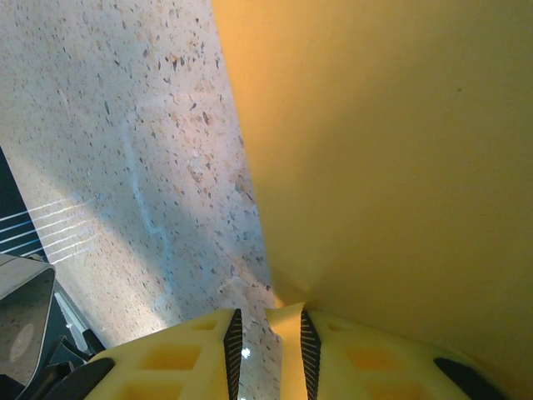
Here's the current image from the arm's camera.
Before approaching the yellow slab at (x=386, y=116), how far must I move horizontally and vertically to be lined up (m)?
0.020 m right and 0.061 m up should do it.
